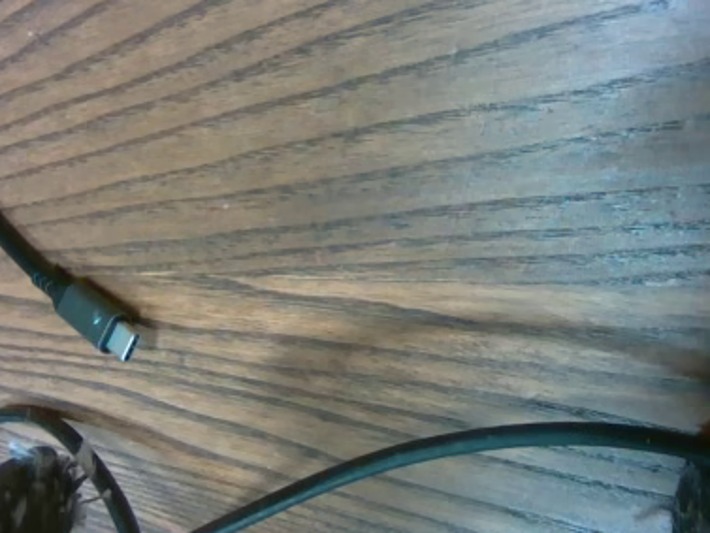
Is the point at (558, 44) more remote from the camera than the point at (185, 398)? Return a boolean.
False
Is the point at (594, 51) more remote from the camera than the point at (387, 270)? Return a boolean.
False
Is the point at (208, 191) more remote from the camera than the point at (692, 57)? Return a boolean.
True
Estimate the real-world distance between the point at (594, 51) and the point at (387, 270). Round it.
5cm.
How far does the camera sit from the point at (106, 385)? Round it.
17cm.
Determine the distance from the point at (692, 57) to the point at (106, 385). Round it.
16cm.
